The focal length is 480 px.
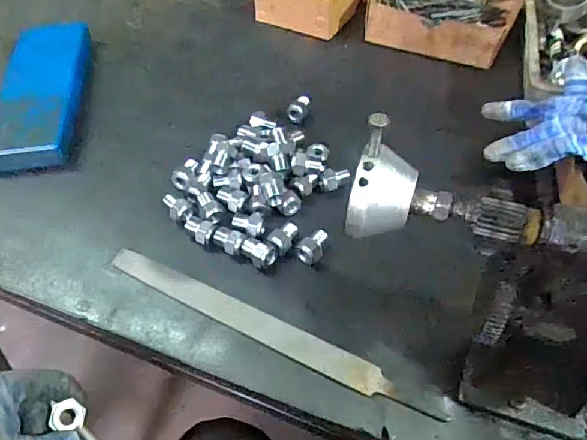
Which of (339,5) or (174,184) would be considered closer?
(174,184)

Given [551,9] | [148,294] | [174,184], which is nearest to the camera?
[148,294]

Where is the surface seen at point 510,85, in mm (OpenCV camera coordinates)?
(243, -152, 562)

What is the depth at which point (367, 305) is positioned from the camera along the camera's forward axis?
407 millimetres

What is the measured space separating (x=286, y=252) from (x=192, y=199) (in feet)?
0.35

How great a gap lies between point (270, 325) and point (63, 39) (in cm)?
46.3

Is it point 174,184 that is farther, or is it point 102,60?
point 102,60

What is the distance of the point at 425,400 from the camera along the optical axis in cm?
36.6

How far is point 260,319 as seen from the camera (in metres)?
0.40

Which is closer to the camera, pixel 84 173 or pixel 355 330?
pixel 355 330

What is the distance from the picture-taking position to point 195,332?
0.40 meters

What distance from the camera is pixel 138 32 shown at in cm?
65.1

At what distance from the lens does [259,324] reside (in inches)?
15.61

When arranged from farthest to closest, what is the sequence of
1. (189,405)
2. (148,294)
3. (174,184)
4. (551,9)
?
(189,405) > (551,9) > (174,184) > (148,294)

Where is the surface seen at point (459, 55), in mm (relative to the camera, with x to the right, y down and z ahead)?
(196, -196, 589)

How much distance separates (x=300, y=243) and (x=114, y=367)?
0.66 m

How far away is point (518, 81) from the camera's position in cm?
56.0

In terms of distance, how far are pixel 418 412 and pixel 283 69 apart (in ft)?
1.41

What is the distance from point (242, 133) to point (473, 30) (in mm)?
298

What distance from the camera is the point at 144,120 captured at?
0.54 m

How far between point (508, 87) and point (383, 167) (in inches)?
14.95

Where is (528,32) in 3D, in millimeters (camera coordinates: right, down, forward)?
(253, -204, 542)

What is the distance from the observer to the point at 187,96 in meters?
0.58
